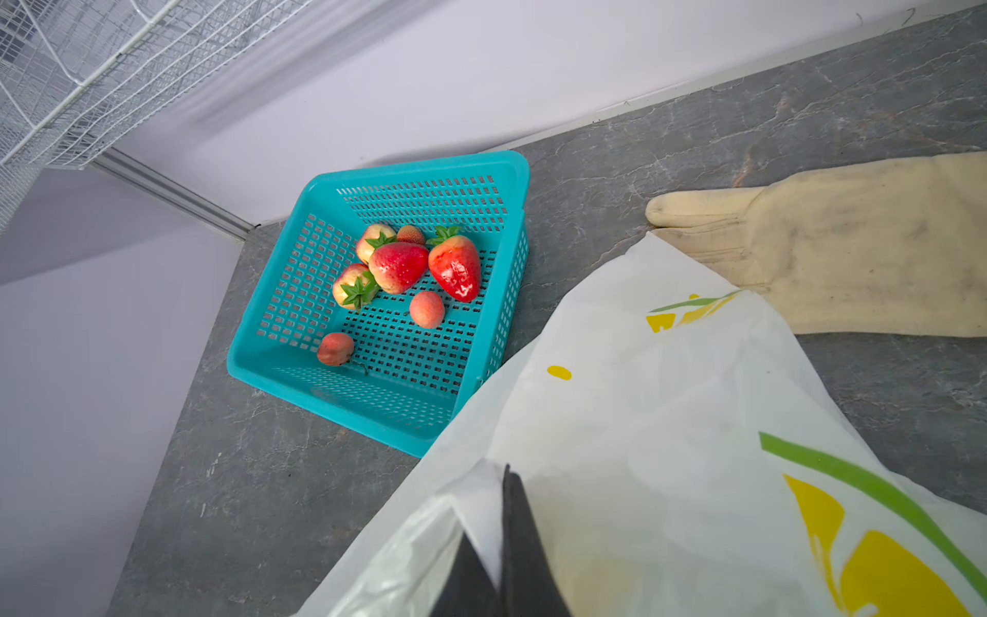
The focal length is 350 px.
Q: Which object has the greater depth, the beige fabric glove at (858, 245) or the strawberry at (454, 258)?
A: I'd go with the strawberry.
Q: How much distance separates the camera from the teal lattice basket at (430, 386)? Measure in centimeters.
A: The depth is 40.0 centimeters.
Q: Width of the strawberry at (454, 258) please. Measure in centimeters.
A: Just about 6.0 centimeters.
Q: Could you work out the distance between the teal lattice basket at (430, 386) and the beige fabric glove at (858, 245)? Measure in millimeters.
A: 404 millimeters or so.
